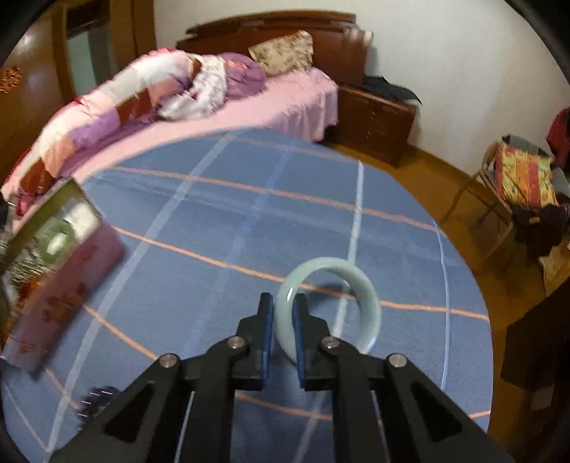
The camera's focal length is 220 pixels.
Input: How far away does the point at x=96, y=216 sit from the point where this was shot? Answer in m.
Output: 0.146
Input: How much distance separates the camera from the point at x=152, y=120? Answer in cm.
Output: 76.0
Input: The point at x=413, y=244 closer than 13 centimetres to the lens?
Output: No
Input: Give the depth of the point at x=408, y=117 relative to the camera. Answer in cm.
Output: 108.8
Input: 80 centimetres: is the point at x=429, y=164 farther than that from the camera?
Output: Yes
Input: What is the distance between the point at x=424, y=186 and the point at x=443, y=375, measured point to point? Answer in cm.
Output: 149.4
